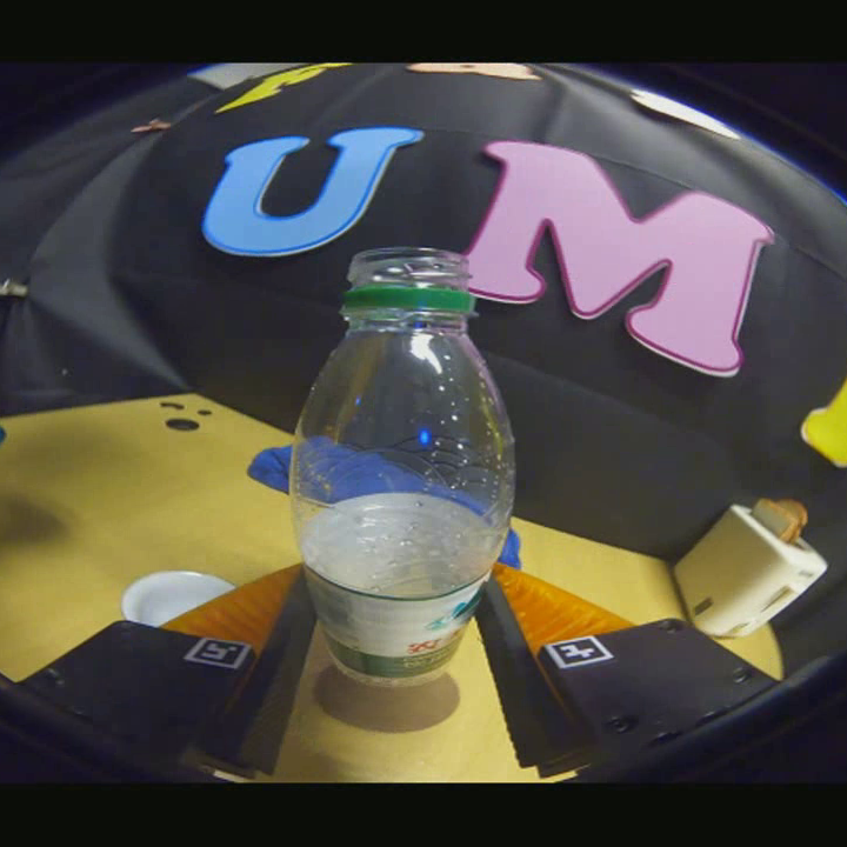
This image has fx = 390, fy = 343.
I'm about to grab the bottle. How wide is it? The breadth of the bottle is about 6.1 centimetres.
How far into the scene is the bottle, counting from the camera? The bottle sits 9.2 centimetres from the camera.
